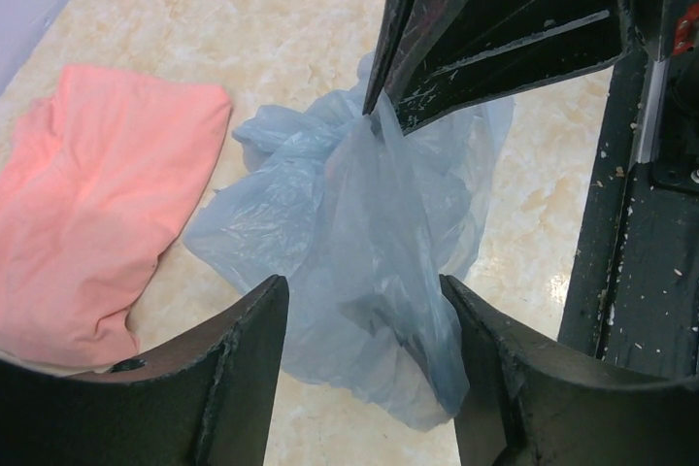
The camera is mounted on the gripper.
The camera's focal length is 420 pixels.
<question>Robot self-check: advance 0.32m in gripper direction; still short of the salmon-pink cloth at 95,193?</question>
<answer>nope</answer>
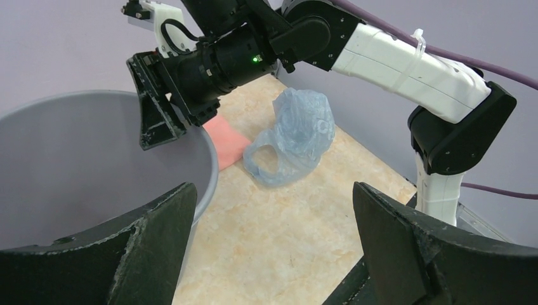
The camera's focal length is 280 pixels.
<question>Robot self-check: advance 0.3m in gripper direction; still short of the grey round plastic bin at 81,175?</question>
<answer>nope</answer>
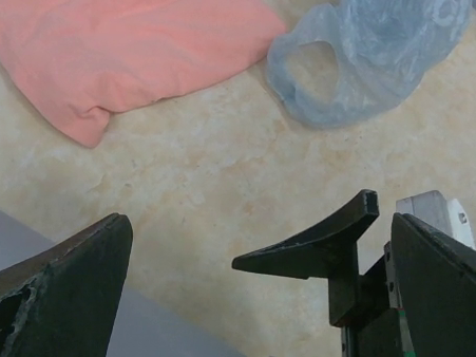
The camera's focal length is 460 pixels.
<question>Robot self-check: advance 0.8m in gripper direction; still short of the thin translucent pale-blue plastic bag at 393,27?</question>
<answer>nope</answer>
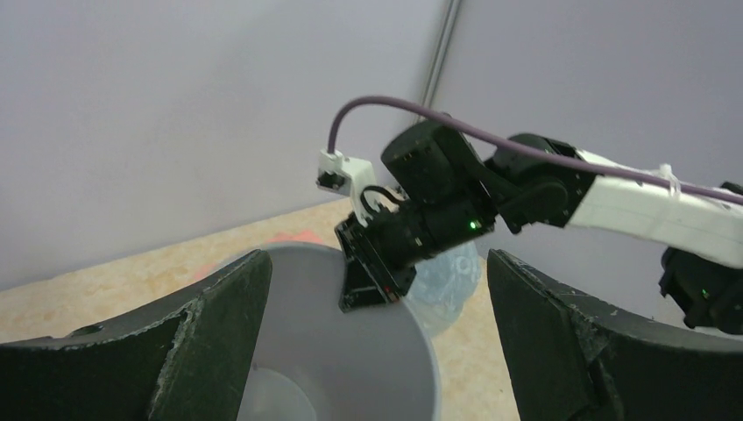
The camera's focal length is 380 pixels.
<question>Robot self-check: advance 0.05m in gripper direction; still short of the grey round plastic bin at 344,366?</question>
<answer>yep</answer>
